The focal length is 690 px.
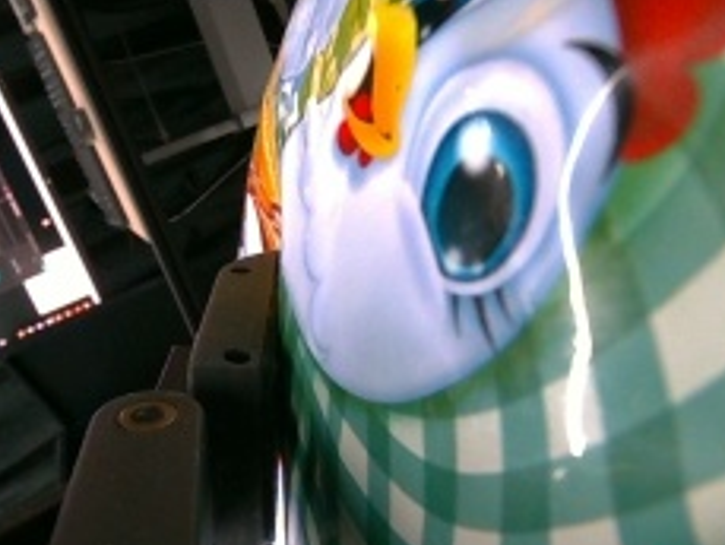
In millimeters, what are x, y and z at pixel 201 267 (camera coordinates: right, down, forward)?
(-450, -12, 1887)

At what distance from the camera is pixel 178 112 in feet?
7.066

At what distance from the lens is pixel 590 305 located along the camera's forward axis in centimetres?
5.6

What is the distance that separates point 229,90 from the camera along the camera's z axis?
1710mm

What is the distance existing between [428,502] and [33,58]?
203.6cm

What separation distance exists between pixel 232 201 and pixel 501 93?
1892 mm

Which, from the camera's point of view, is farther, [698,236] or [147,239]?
[147,239]

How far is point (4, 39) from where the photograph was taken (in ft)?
6.191

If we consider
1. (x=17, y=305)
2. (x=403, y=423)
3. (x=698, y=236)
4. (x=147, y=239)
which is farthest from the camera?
(x=17, y=305)

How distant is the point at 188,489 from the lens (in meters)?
0.071

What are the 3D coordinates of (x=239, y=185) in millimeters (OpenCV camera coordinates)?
(-346, -241, 1912)

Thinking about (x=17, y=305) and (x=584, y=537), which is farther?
(x=17, y=305)

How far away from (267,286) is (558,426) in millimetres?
71

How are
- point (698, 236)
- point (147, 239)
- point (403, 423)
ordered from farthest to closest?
point (147, 239)
point (403, 423)
point (698, 236)

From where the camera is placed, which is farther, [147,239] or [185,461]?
[147,239]

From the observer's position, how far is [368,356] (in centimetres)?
7.9

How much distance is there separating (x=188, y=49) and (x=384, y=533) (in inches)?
90.20

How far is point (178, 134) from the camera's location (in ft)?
7.023

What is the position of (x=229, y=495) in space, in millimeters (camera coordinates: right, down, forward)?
(-19, 32, 96)

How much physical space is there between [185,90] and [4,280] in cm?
82.3

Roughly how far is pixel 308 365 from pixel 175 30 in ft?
7.464

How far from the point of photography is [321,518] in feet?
0.284

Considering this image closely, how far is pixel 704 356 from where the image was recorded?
0.164 ft
